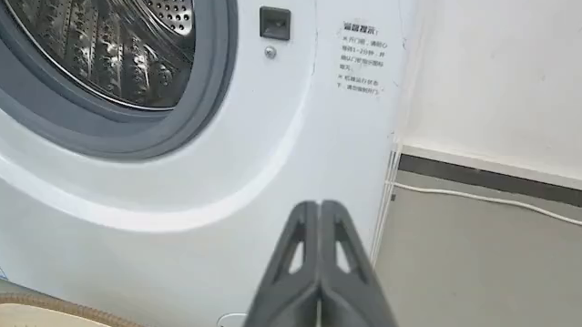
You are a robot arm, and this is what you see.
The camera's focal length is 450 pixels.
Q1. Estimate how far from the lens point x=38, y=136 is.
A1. 494 mm.

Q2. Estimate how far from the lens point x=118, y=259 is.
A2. 542 mm.

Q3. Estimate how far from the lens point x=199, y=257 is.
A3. 485 mm.

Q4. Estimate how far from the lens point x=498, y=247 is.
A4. 795 mm.

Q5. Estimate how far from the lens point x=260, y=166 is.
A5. 405 mm.

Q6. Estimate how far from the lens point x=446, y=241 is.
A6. 809 mm.

